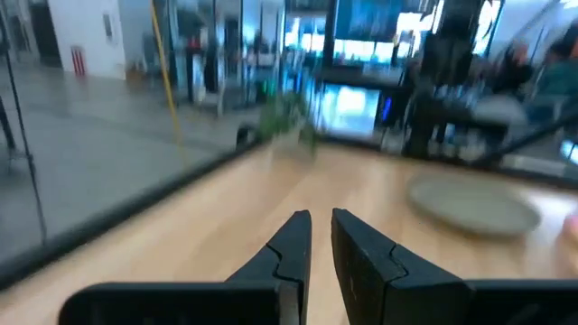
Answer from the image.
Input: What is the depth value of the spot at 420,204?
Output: approx. 46.4 centimeters
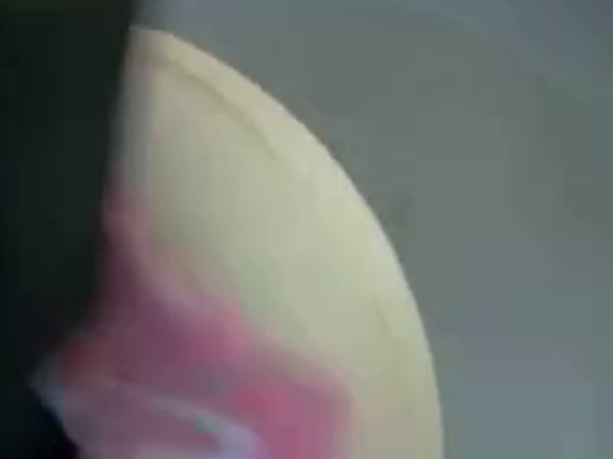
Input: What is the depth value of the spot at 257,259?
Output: approx. 8.1 centimeters
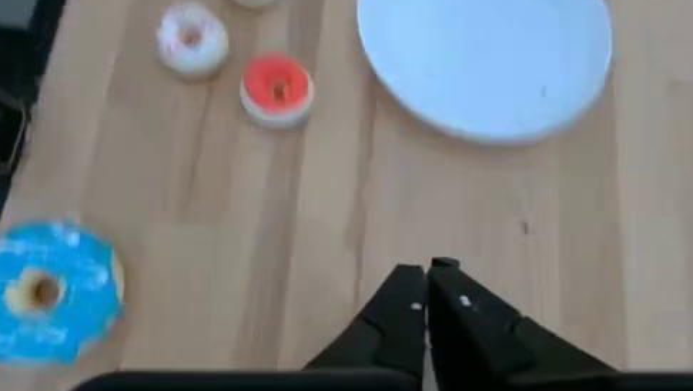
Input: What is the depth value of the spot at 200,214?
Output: approx. 31.3 centimeters
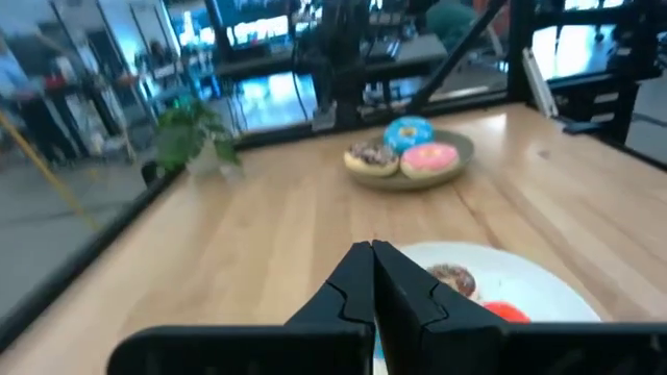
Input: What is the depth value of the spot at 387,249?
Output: approx. 9.7 centimeters
